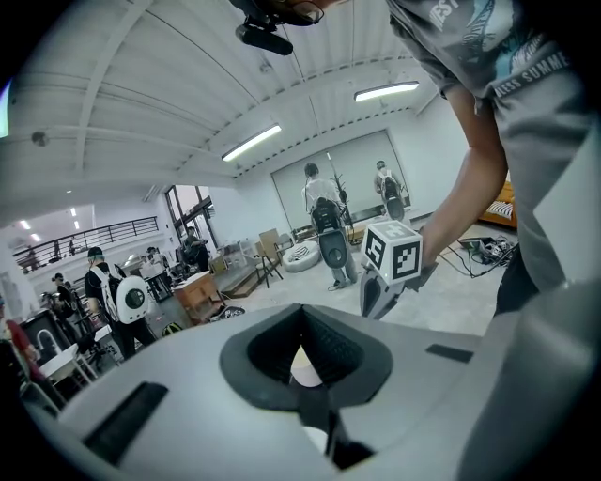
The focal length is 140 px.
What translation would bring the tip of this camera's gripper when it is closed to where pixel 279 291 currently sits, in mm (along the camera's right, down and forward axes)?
(-385, 873, 2259)

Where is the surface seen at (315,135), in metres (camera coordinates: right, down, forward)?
(0.361, -2.648, 3.164)

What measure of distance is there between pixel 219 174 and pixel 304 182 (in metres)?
2.34

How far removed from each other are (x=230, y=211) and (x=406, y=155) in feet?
17.70

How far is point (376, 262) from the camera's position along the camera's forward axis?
0.685 feet

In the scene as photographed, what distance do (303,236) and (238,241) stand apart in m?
1.88

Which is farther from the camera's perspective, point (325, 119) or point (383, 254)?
point (325, 119)

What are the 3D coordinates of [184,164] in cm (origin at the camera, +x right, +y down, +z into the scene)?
(-227.4, -144.5, 212.0)

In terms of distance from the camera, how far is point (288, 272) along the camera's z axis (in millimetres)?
3033

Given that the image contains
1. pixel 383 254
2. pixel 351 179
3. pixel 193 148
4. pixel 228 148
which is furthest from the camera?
pixel 351 179

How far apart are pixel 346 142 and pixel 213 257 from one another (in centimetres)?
534.9

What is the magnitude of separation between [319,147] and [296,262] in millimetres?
2982

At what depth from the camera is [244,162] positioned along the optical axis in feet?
10.77

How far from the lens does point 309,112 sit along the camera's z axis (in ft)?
6.96

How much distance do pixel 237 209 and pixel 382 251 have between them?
15.374ft

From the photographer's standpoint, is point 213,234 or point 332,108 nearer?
point 332,108

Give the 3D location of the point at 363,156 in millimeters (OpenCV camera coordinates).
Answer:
(1661, -2179, 3261)

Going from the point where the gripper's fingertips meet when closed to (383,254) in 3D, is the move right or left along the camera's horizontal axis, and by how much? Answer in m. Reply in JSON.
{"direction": "right", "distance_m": 0.111}

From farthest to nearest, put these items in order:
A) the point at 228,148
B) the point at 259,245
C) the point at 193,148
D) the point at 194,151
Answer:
the point at 259,245, the point at 228,148, the point at 194,151, the point at 193,148

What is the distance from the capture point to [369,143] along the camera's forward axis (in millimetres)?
3116

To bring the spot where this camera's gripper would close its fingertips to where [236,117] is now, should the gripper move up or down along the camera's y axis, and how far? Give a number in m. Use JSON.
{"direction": "up", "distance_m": 1.912}

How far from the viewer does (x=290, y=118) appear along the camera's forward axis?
218.0cm

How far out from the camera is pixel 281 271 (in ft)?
10.49

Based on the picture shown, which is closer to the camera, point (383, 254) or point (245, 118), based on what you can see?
point (383, 254)

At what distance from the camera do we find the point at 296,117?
7.196 feet

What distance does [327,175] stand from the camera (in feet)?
11.89

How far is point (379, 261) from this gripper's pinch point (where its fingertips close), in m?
0.14
